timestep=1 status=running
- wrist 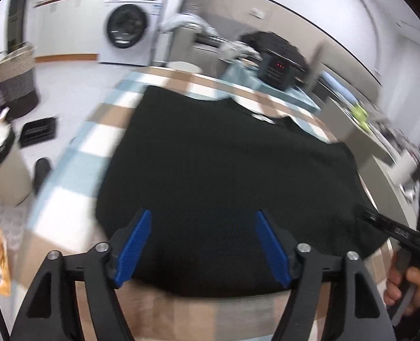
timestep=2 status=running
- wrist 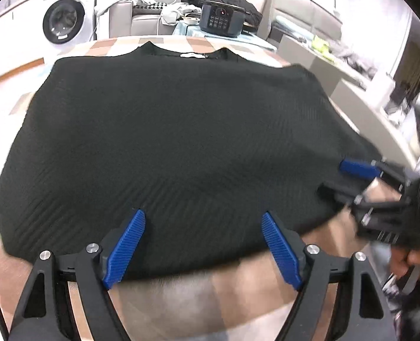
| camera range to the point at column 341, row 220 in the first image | 282 mm |
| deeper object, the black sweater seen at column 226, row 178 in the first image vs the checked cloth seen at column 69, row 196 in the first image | the black sweater |
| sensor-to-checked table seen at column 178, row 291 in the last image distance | 113 mm |
